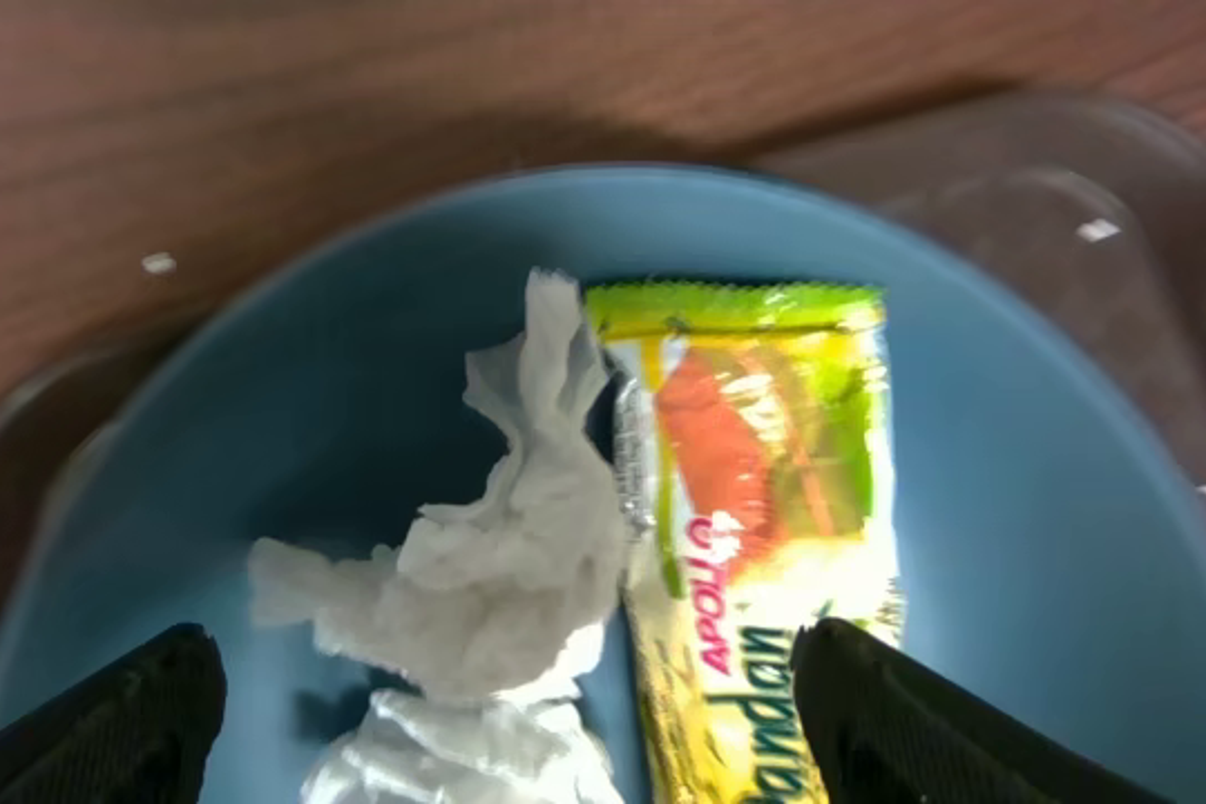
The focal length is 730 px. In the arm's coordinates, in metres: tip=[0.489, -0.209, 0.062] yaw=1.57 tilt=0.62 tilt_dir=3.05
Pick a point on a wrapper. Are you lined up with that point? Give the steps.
Wrapper: at (753, 400)
Going straight down, the gripper lands at: (485, 626)
Offset right in the image ≈ 0.052 m
Offset up in the image ≈ 0.042 m
Image right, in the arm's axes = (cos(yaw), sin(yaw)) = (cos(1.57), sin(1.57)) = (0.001, 1.000)
Image up, in the arm's axes = (-sin(yaw), cos(yaw)) = (-1.000, 0.001)
Move = offset right * image right + offset up * image up = 0.052 * (0.001, 1.000) + 0.042 * (-1.000, 0.001) = (-0.042, 0.052) m
Goal = tip + move = (0.489, -0.209) + (-0.042, 0.052) = (0.447, -0.157) m
Distance to move = sqrt((-0.042)^2 + 0.052^2) = 0.067 m
Lined up (within 0.02 m)? 0.067 >= 0.02, so no
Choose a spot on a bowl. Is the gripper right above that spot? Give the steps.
Bowl: at (298, 432)
Going straight down, the gripper lands at: (485, 626)
Offset right in the image ≈ -0.037 m
Offset up in the image ≈ 0.034 m
Image right, in the arm's axes = (cos(yaw), sin(yaw)) = (cos(1.57), sin(1.57)) = (0.001, 1.000)
Image up, in the arm's axes = (-sin(yaw), cos(yaw)) = (-1.000, 0.001)
Move = offset right * image right + offset up * image up = -0.037 * (0.001, 1.000) + 0.034 * (-1.000, 0.001) = (-0.034, -0.037) m
Goal = tip + move = (0.489, -0.209) + (-0.034, -0.037) = (0.455, -0.246) m
Distance to move = sqrt((-0.034)^2 + (-0.037)^2) = 0.050 m
Lined up (within 0.02 m)? 0.050 >= 0.02, so no
